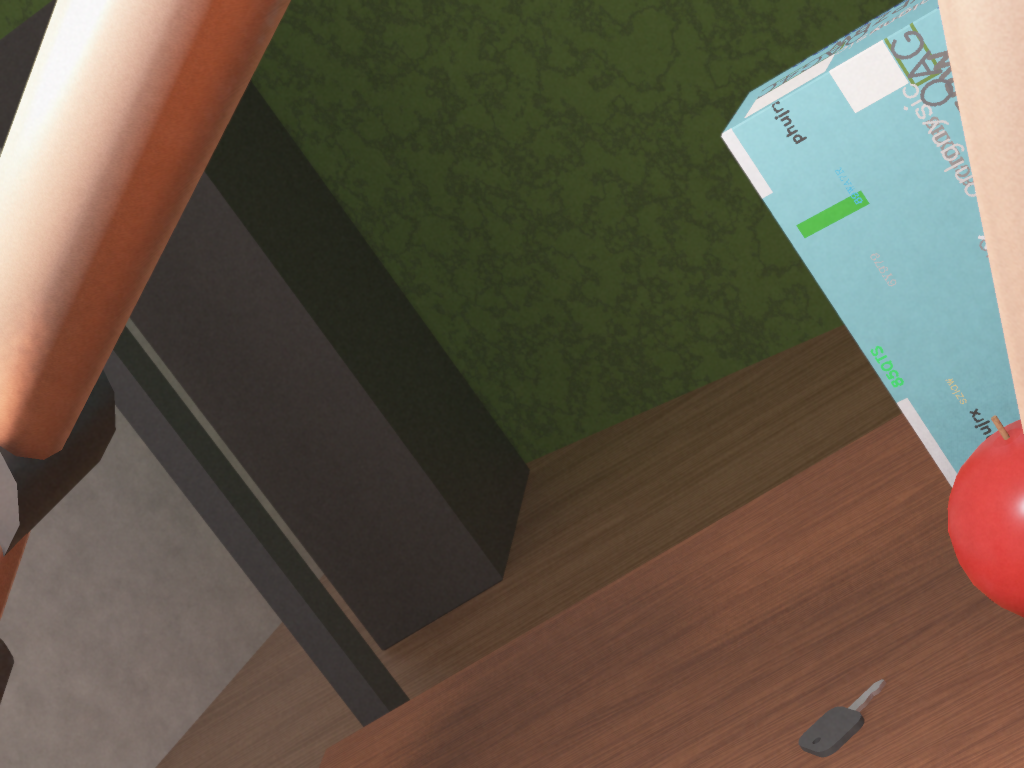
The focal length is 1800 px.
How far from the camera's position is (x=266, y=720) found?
12.106 feet

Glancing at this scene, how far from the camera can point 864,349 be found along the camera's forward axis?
0.818 m

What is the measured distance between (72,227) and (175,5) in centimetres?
9.3

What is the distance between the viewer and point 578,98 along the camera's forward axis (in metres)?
3.608

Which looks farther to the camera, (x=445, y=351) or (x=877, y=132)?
(x=445, y=351)

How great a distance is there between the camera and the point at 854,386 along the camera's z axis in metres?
3.259

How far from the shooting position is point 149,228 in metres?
0.501

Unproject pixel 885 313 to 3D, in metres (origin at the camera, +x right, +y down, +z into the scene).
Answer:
(0.167, -0.032, 0.807)

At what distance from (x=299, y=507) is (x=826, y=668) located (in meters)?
2.774

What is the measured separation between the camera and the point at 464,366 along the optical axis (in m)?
4.098

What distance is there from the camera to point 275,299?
3.392m

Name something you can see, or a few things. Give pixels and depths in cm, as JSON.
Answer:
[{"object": "key", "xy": [837, 725], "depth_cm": 75.2}]

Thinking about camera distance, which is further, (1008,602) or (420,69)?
(420,69)

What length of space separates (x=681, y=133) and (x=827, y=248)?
2786 mm

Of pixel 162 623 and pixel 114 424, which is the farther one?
pixel 162 623

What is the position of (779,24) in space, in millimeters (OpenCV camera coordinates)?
(496, -666, 3340)

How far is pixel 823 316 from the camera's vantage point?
3619mm

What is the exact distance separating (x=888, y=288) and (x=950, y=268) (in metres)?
0.029
